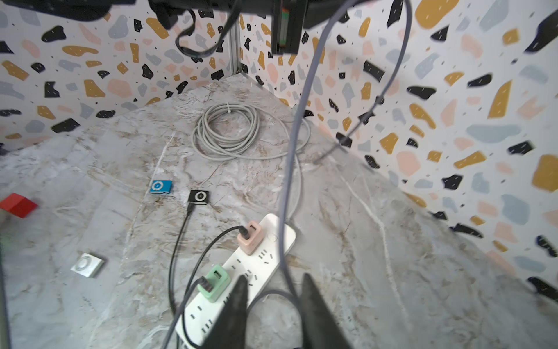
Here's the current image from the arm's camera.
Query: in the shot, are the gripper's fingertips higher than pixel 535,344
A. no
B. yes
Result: B. yes
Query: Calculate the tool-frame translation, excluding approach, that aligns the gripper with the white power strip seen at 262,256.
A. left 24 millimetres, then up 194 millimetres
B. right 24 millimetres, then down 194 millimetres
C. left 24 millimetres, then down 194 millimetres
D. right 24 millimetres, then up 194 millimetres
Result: C. left 24 millimetres, then down 194 millimetres
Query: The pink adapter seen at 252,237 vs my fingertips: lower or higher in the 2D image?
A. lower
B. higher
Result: B. higher
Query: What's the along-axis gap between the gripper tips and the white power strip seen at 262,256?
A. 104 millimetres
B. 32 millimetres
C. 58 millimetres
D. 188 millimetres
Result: D. 188 millimetres
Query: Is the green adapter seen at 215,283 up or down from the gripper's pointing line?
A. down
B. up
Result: A. down
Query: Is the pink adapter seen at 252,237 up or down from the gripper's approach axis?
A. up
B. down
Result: B. down
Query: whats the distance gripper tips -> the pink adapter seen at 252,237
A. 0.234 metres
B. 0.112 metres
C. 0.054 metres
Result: A. 0.234 metres
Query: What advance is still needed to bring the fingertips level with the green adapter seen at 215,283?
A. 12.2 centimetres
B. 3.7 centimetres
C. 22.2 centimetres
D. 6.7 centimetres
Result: A. 12.2 centimetres
